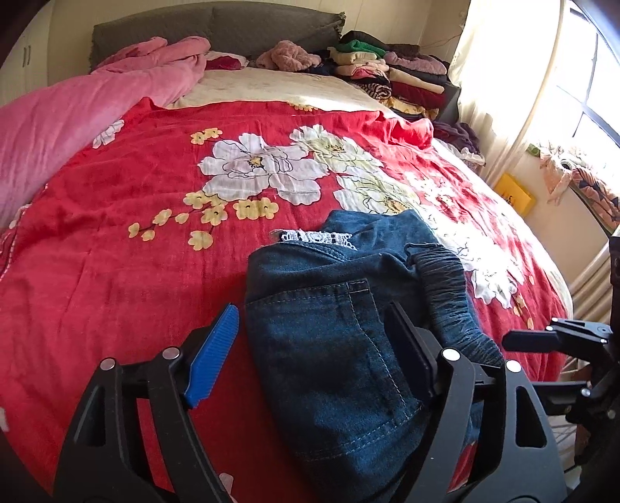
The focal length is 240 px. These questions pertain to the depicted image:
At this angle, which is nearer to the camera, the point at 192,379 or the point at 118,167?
the point at 192,379

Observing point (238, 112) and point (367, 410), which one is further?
point (238, 112)

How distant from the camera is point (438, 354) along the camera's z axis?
70mm

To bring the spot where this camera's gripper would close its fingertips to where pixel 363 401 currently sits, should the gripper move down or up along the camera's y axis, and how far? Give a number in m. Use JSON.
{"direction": "down", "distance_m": 0.040}

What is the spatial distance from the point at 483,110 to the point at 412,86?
0.611 metres

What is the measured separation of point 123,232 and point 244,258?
0.131 metres

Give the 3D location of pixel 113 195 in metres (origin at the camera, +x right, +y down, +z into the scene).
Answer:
(-0.224, -0.059, 0.201)

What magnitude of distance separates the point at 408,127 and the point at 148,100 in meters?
0.618

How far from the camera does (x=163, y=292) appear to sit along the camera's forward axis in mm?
154

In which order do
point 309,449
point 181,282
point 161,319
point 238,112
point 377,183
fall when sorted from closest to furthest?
point 309,449
point 161,319
point 181,282
point 377,183
point 238,112

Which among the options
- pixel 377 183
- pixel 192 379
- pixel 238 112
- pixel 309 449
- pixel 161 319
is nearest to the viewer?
pixel 192 379

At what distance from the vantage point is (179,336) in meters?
0.136

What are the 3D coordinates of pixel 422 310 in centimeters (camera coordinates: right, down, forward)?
(6.9, 3.9, 13.1)

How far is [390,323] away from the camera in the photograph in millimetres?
98

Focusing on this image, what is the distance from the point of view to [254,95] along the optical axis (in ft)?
2.102

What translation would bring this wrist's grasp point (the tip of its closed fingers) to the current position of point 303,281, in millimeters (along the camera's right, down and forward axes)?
(-3, -15, 7)

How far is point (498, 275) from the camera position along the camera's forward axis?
242mm

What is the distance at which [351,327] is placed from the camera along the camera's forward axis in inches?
4.91

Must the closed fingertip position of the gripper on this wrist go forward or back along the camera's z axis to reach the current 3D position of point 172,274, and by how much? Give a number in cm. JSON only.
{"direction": "forward", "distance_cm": 3.5}

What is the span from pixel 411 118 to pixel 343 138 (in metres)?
1.475

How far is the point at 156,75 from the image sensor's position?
44.4 centimetres

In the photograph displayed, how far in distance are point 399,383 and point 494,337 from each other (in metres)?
0.171

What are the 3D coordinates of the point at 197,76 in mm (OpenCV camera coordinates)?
(-494, -750, 765)

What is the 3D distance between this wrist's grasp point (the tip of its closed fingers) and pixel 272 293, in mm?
25

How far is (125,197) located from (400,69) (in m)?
1.893

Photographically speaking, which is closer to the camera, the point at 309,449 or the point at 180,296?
the point at 309,449

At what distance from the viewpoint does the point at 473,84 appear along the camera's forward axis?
1218mm
